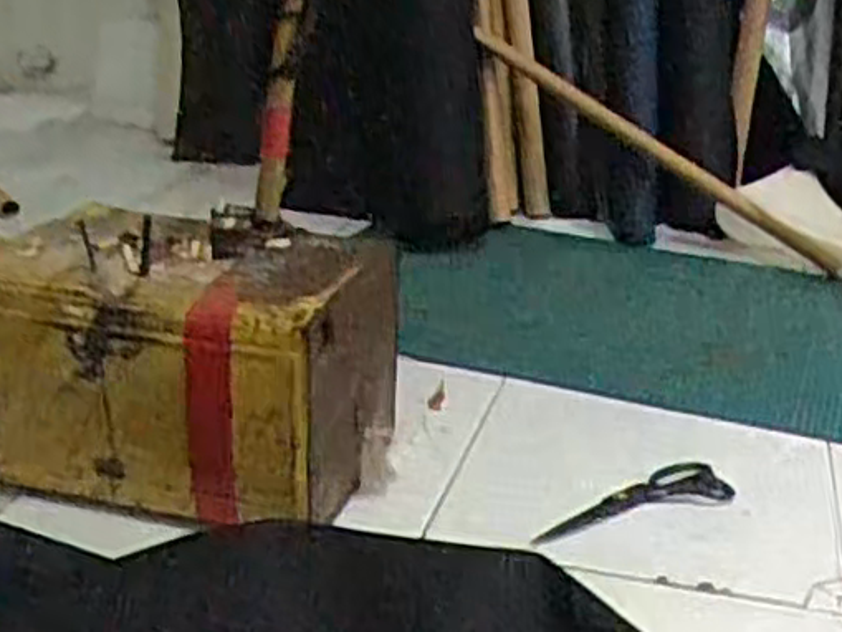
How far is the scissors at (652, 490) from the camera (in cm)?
111.2
